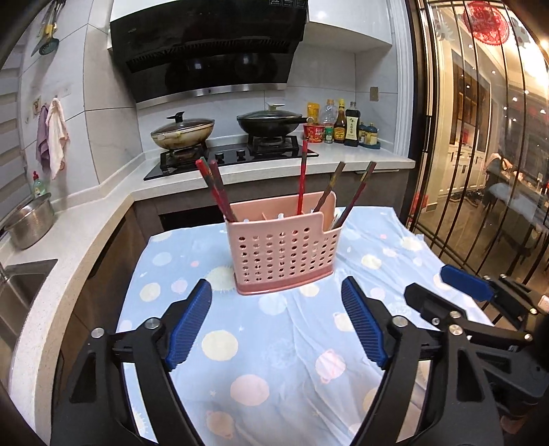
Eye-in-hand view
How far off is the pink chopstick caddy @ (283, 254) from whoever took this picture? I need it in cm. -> 32.0 cm.
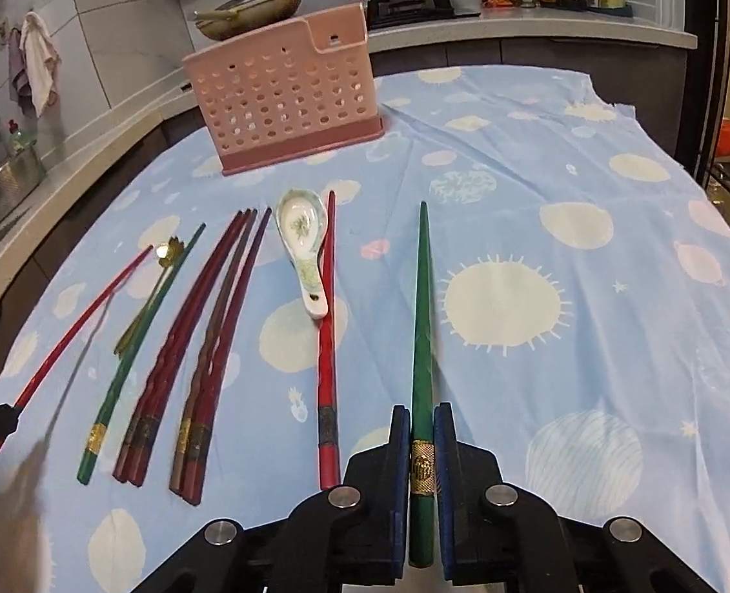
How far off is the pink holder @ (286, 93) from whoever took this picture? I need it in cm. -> 35.8 cm.
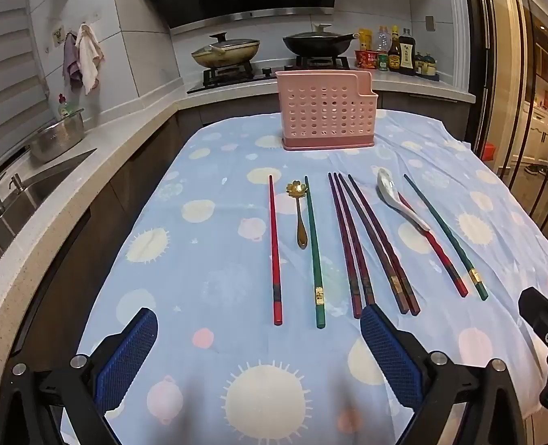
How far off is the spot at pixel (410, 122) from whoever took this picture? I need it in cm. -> 56.1 cm.
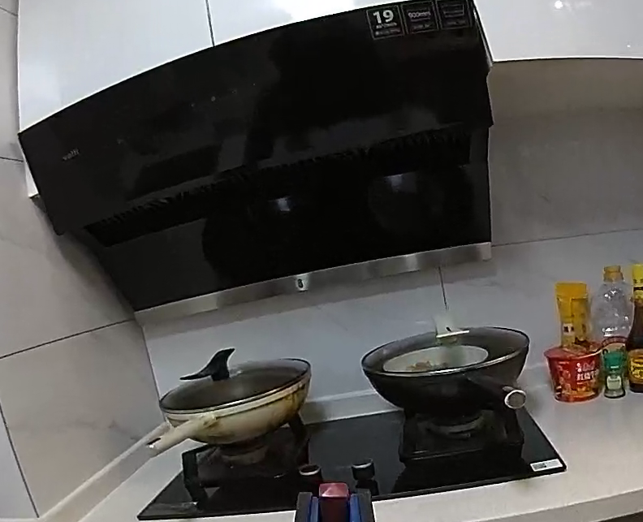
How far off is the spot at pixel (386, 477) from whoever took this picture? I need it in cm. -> 79.0 cm.
